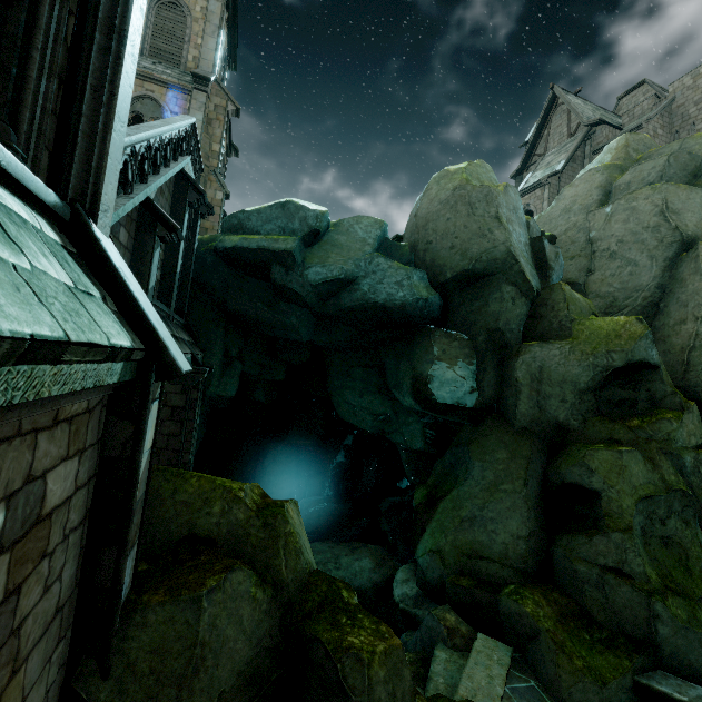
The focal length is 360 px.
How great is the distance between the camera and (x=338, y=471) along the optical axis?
1028 inches

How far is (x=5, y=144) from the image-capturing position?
2559mm

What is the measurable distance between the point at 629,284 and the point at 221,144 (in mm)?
20239

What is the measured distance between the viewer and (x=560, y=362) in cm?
1139

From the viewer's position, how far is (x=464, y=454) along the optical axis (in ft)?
42.4

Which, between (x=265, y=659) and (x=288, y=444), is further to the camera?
(x=288, y=444)

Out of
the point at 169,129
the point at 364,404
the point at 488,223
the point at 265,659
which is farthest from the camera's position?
the point at 364,404

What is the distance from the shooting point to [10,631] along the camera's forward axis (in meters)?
2.19

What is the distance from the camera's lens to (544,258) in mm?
13614

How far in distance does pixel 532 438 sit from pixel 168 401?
10.5 m

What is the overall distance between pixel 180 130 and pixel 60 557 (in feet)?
38.6

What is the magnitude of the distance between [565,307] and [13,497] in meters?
14.1

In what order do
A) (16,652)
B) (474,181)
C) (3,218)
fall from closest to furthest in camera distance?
1. (3,218)
2. (16,652)
3. (474,181)

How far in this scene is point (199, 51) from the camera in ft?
61.7

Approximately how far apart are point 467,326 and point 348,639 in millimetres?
10495

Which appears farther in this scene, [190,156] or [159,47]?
[159,47]

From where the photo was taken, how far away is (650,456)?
999cm

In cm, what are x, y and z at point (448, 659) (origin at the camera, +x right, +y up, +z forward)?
(229, -723, 833)

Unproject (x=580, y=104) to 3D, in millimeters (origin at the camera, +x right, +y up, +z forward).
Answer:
(19399, 20895, 30156)

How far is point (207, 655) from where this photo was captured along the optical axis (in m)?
3.75

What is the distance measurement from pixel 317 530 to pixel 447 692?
61.6 feet

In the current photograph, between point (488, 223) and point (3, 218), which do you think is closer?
point (3, 218)

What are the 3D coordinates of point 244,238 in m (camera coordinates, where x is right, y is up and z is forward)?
(-4.06, 4.26, 13.53)
